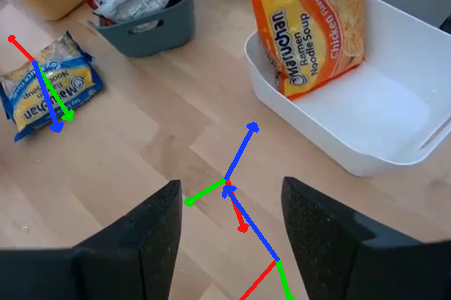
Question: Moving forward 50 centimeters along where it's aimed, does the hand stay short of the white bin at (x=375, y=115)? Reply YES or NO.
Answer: NO

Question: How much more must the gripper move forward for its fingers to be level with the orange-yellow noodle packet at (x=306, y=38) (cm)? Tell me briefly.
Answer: 21.9 centimeters ahead.

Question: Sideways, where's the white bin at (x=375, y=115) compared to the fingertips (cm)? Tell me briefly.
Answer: 18.6 centimeters to the right or so.

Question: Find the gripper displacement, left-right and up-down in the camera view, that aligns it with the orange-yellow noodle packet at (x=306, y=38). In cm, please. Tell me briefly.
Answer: Go 9.6 centimeters to the right and 6.2 centimeters up.

